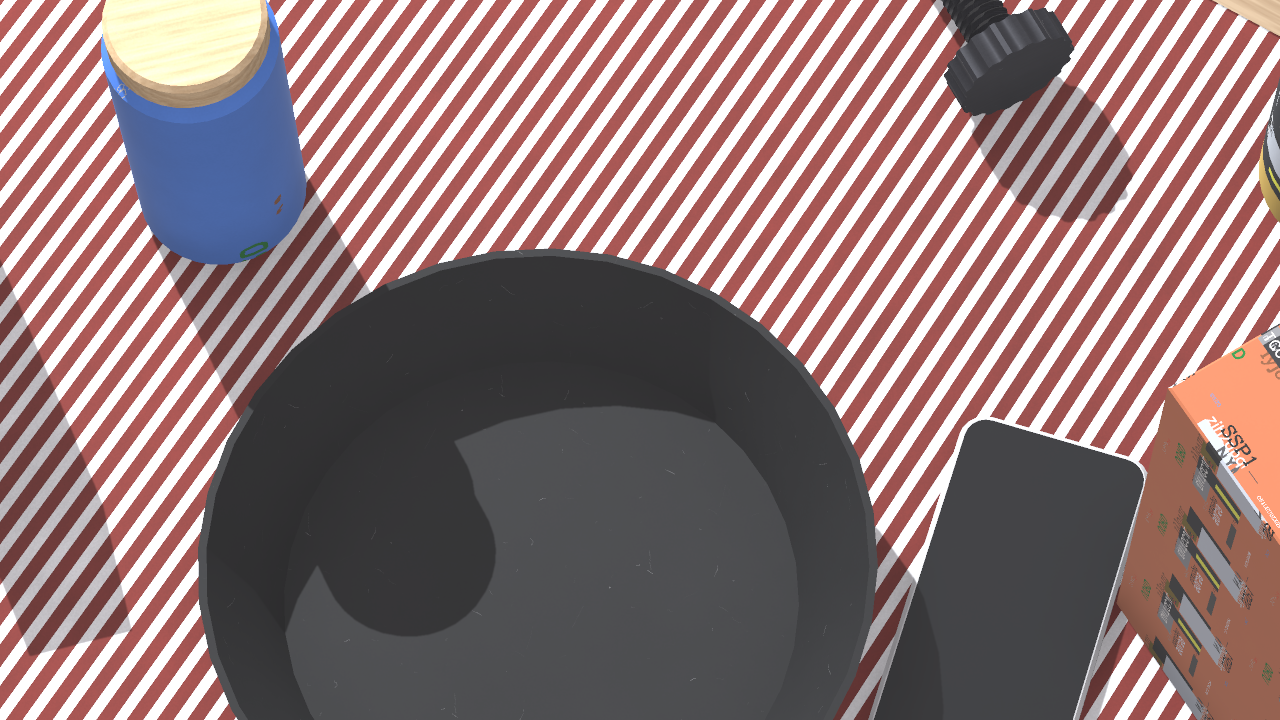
Input: what is distance of the jar at pixel [206, 123] to the camera
I need it in m.
Output: approximately 1.58 m
Input: Could you work out the distance between the jar at pixel [206, 123] and point [377, 622]? I need it in m.
Output: approximately 0.19 m
Input: What distance is point [9, 577] from the camera at? I need it in m.
Output: approximately 1.65 m
Input: How far does point [325, 325] sit from point [127, 507]? I need it in m.
Output: approximately 0.10 m
Input: What is the true 3D distance from point [378, 506] to point [9, 577]? I need it in m.
Output: approximately 0.14 m
Input: Tell me the distance between the camera and point [43, 570]. I need it in m.
Output: approximately 1.65 m
Input: Can you tell how far point [325, 325] is from the camera? I need it in m.
Output: approximately 1.64 m
